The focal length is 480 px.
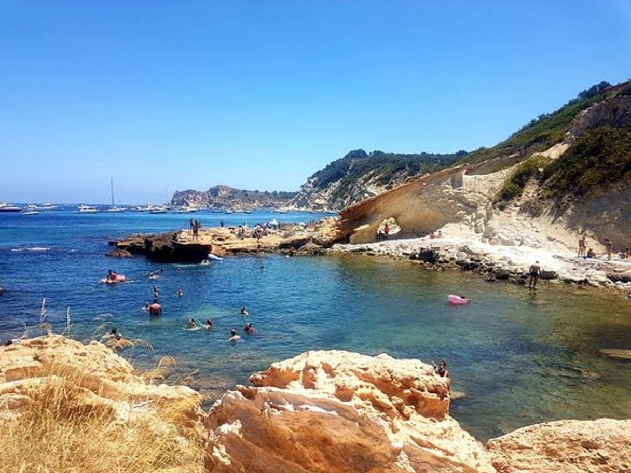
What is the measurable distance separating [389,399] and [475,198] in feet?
136

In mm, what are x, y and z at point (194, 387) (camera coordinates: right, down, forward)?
(-3569, 4462, 14101)

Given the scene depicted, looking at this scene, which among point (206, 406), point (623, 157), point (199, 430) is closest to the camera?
point (199, 430)

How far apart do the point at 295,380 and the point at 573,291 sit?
28.5 metres

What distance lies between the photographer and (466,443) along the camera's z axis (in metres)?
4.15

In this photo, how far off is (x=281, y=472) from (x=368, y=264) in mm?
35509

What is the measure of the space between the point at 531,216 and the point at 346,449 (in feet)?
126

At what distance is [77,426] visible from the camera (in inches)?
165

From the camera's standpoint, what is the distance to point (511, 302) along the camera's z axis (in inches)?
1022

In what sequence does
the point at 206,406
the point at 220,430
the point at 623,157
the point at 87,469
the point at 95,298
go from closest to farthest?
1. the point at 87,469
2. the point at 220,430
3. the point at 206,406
4. the point at 95,298
5. the point at 623,157

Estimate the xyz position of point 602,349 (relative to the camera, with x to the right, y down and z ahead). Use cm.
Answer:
(1091, 432, 1814)

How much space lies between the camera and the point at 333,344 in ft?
62.3

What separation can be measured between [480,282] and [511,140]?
53.8 m

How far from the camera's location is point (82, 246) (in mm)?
53251

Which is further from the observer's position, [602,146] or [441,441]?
[602,146]

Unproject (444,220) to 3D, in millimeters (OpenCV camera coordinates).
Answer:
(12067, -1475, 44593)

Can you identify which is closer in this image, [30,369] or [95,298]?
[30,369]

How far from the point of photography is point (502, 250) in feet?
117

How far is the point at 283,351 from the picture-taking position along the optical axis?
18.1m

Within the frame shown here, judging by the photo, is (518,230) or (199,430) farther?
(518,230)

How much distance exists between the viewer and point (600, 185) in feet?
115

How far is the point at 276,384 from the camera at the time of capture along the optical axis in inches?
185

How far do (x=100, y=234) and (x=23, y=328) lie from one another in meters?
55.4
